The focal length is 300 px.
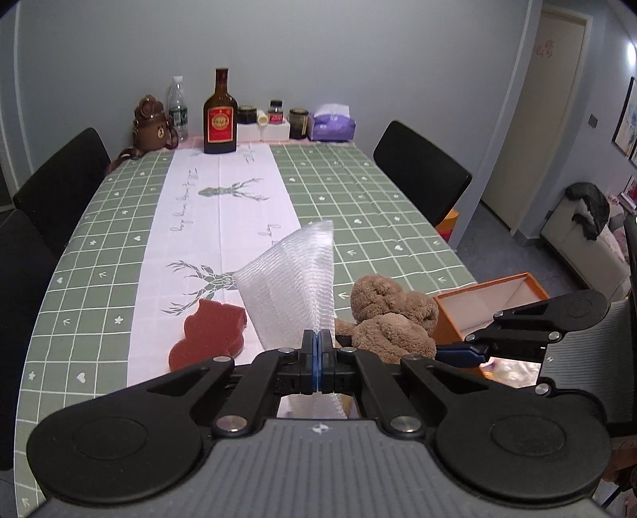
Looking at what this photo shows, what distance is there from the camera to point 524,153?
1.95 metres

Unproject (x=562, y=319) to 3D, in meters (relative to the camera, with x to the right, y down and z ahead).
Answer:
(0.144, 0.031, 0.131)

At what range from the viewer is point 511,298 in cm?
41.5

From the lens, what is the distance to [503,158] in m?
2.18

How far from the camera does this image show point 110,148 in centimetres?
77.0

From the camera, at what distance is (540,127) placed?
67.70 inches

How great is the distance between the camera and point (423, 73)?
920 millimetres

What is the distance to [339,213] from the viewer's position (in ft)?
2.05

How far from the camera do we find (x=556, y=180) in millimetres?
1715

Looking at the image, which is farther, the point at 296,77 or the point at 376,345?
the point at 296,77

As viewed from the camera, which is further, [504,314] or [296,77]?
[296,77]

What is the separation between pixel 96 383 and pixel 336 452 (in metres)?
0.38

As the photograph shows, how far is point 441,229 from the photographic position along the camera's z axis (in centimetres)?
107.0

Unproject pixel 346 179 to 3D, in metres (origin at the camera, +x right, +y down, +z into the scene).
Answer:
(0.070, -0.225, 0.749)

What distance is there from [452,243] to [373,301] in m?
1.66

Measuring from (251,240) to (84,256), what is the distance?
1.074 ft

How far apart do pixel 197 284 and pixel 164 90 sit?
2.346 feet

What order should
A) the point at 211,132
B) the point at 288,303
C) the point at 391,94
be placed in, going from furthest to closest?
1. the point at 391,94
2. the point at 211,132
3. the point at 288,303

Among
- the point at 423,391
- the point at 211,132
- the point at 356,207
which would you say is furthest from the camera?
the point at 211,132

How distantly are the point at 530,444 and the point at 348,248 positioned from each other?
0.51 m

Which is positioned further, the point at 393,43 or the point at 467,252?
the point at 467,252

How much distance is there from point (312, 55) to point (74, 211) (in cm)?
82.8

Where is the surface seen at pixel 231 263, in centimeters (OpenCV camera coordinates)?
(-14.3, -0.4, 47.0)
